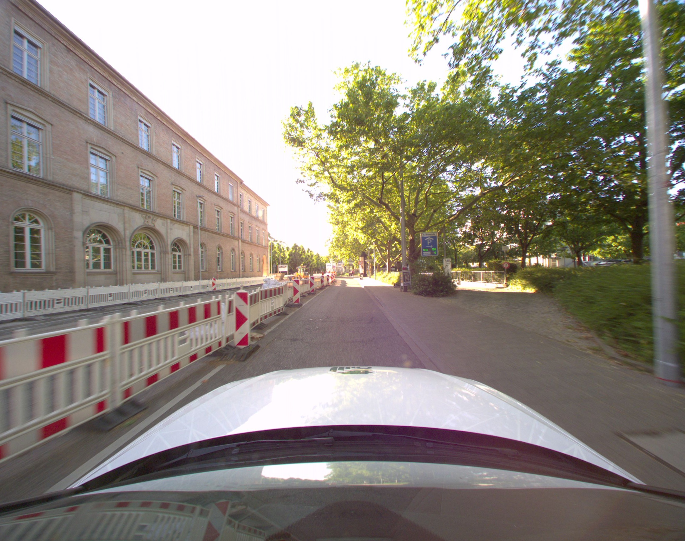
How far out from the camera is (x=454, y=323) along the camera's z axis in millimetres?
6766

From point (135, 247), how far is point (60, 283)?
5516mm

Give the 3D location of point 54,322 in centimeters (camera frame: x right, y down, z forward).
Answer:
(-1105, 201, 966)

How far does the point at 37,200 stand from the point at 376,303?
52.7 ft

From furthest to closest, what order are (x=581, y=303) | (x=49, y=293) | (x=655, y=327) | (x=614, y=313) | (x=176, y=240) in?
(x=176, y=240), (x=49, y=293), (x=581, y=303), (x=614, y=313), (x=655, y=327)

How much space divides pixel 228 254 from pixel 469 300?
87.6 ft

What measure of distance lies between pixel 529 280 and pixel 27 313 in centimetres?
2204

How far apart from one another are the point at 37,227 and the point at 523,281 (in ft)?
80.2

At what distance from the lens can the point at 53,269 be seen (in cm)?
1207

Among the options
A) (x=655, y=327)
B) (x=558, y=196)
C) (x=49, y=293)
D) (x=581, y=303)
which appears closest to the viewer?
(x=655, y=327)

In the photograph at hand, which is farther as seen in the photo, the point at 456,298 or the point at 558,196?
the point at 558,196

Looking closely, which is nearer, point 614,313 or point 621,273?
point 614,313

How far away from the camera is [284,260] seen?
3084 inches

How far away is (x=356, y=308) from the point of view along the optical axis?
10.3 meters

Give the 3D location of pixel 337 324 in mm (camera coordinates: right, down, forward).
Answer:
(-295, 1593, 7458)

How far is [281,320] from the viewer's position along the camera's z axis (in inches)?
327

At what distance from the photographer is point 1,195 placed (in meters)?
10.3

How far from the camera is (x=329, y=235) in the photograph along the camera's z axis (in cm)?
6488

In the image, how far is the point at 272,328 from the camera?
276 inches

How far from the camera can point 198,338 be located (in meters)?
4.19

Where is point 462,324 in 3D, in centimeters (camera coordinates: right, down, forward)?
(301, 142, 667)

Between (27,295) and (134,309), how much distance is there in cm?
391

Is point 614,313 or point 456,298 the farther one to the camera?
point 456,298
